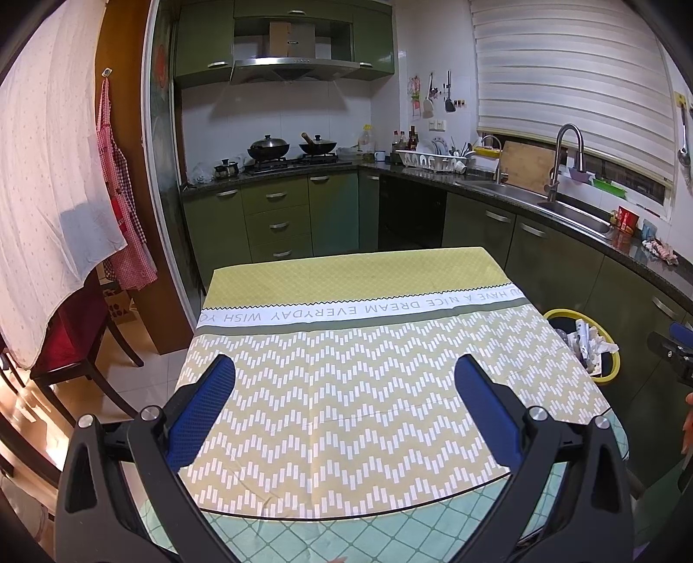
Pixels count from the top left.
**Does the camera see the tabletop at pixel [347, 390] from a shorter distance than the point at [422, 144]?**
yep

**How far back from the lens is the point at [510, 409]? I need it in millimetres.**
66 mm

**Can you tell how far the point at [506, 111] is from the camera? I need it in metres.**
1.196 m

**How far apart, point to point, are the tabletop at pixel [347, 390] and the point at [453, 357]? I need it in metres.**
0.155 m

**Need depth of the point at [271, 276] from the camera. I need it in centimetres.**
51.7 cm

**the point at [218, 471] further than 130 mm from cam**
yep

